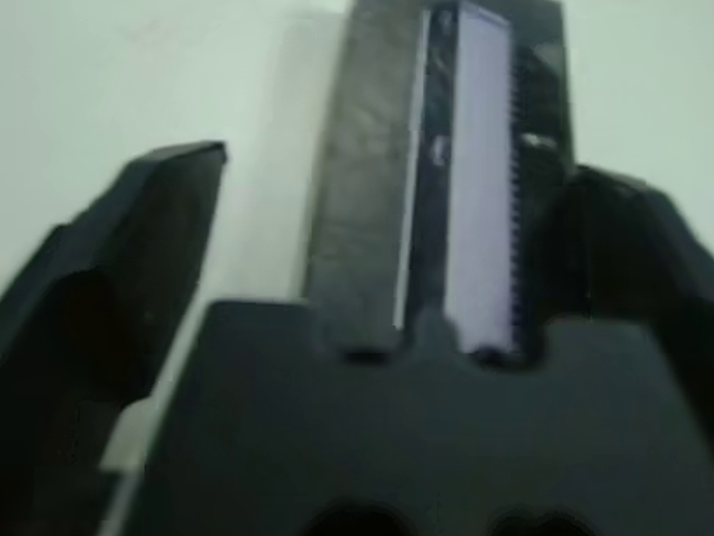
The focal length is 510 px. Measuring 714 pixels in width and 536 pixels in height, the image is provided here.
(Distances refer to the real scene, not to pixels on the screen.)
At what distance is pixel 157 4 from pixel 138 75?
22mm

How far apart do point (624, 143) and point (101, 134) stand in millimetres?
137

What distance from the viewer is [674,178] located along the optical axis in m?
0.14

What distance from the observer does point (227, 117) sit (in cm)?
11.9

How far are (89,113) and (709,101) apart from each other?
18.2cm

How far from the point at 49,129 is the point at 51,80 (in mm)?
12

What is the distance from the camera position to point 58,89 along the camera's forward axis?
4.39 inches

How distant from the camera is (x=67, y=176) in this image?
0.349 ft

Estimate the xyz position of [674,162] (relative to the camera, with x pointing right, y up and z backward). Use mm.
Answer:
(95, 31, -145)

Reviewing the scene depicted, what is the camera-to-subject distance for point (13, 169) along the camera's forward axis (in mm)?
105

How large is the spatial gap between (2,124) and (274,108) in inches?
2.18

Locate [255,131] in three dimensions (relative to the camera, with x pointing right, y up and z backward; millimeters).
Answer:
(-24, 32, -120)

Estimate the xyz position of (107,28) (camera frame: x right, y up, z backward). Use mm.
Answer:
(-58, 55, -118)

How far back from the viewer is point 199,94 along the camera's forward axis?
0.12 metres

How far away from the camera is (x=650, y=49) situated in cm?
16.0

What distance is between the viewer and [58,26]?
0.380 ft

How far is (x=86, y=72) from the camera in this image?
114mm
